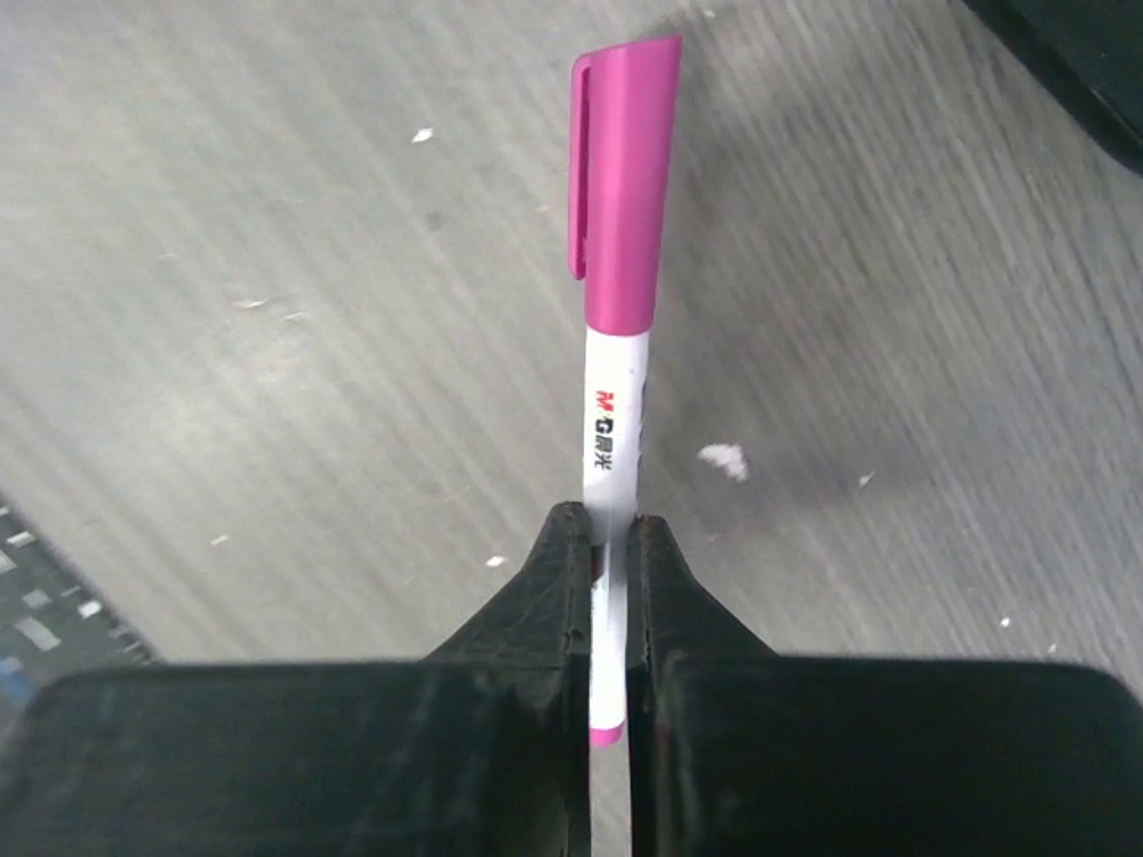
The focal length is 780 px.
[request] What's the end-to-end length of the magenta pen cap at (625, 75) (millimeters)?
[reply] 39 millimeters
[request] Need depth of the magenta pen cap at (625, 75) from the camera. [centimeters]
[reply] 9.8 centimeters
